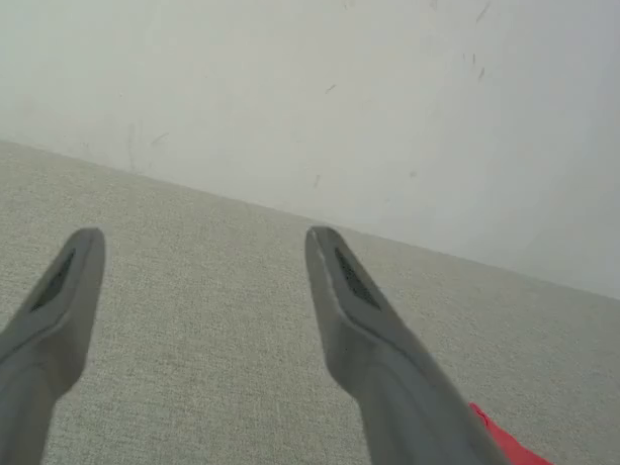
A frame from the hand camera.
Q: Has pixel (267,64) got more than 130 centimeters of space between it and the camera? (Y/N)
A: N
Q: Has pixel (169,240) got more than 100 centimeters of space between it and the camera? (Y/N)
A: N
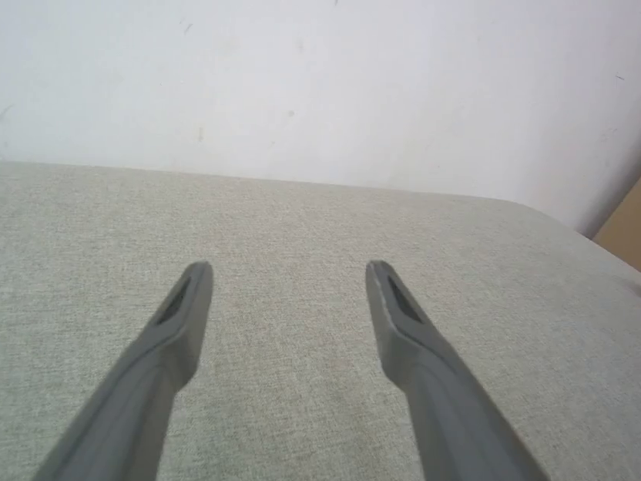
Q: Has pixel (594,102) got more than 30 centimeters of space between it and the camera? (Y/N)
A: Y
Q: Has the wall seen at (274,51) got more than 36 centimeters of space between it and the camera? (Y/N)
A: Y
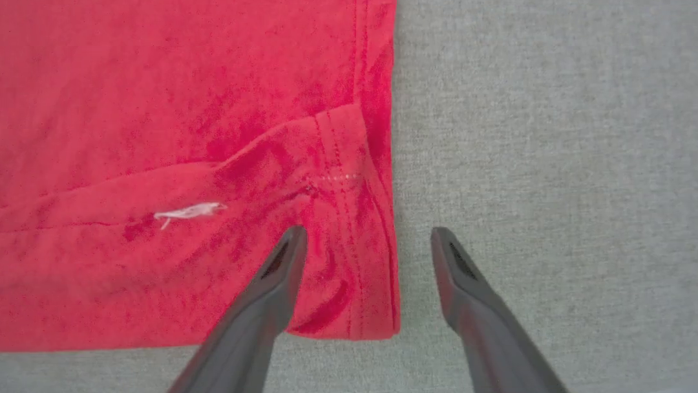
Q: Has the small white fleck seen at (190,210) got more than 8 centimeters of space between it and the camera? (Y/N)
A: Y
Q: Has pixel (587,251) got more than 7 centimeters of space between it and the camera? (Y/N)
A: Y
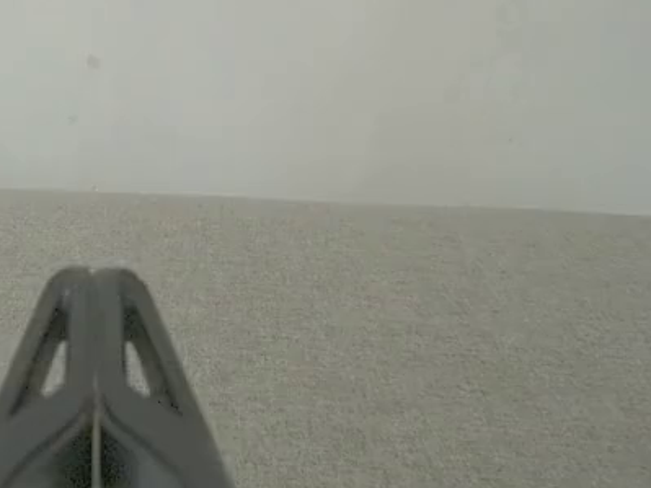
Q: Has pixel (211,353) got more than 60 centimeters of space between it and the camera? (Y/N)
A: N
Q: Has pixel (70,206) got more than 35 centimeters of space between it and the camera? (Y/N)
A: Y
